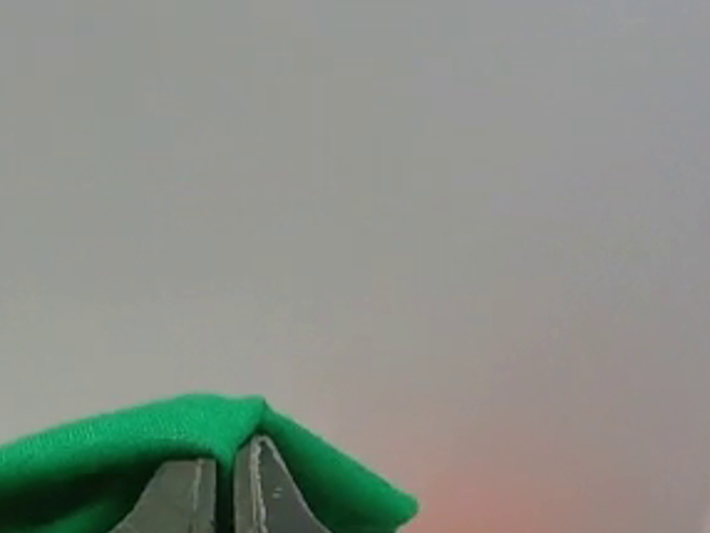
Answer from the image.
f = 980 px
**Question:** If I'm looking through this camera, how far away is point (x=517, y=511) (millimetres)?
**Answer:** Looks like 873 mm.

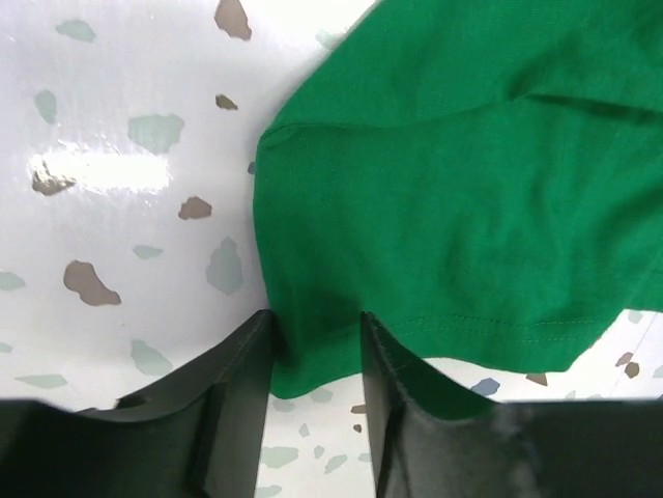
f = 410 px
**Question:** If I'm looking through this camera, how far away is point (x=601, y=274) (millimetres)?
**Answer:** Looks like 171 mm.

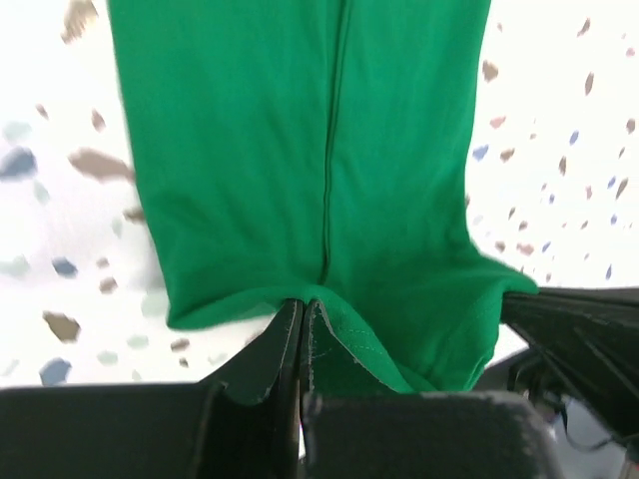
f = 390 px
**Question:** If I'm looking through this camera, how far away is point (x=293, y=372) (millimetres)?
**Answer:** Looks like 81 mm.

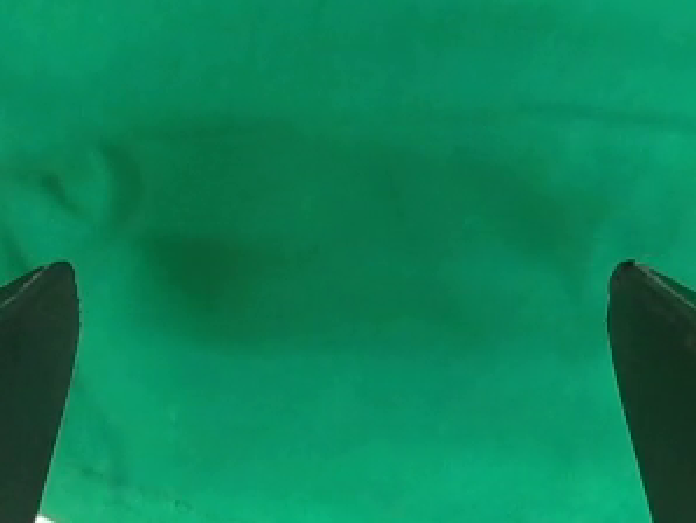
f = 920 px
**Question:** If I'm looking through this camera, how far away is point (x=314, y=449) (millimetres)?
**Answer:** Looks like 198 mm.

